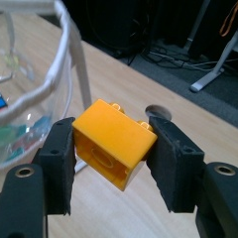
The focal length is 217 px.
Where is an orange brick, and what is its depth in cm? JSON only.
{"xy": [112, 142], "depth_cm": 8.3}
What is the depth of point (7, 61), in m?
0.455
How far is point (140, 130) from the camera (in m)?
0.085
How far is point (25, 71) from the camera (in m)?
0.435
